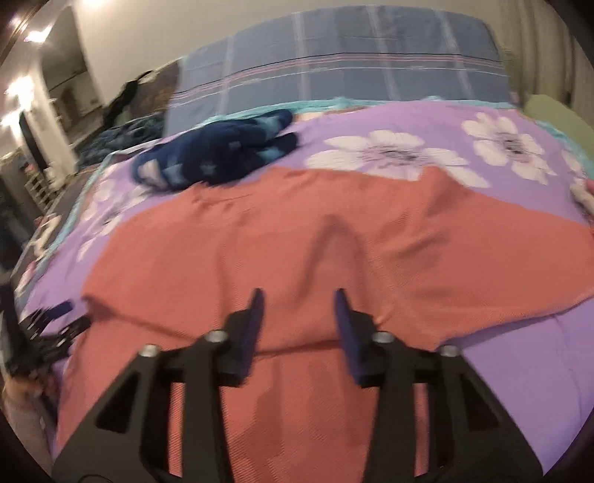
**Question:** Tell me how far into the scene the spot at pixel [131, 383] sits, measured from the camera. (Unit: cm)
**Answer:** 4.9 cm.

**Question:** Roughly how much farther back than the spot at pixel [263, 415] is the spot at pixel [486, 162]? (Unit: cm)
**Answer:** 17.0 cm.

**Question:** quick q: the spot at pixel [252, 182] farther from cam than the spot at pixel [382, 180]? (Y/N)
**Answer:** Y.

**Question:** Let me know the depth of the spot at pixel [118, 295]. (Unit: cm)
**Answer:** 19.9 cm.

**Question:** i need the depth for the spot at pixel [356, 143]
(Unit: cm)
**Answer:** 30.9 cm.

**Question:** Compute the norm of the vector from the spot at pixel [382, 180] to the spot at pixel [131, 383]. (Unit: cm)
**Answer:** 24.2 cm.

